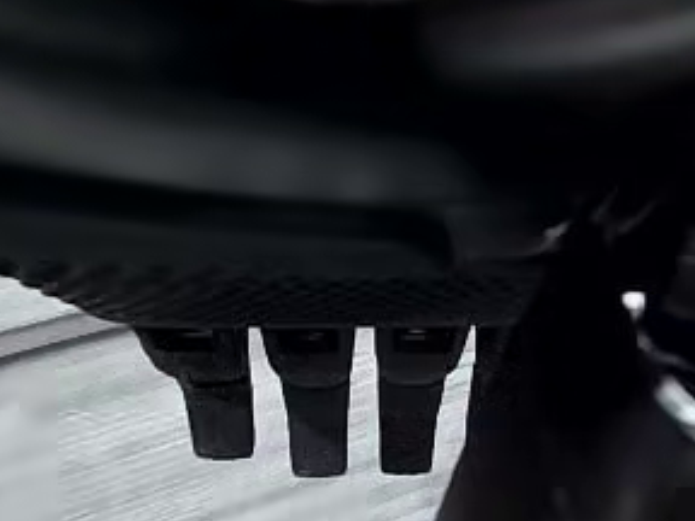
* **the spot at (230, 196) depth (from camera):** 6.5 cm
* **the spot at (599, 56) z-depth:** 5.7 cm
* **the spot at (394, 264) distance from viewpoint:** 7.2 cm
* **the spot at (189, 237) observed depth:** 6.8 cm
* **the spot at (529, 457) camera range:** 6.5 cm
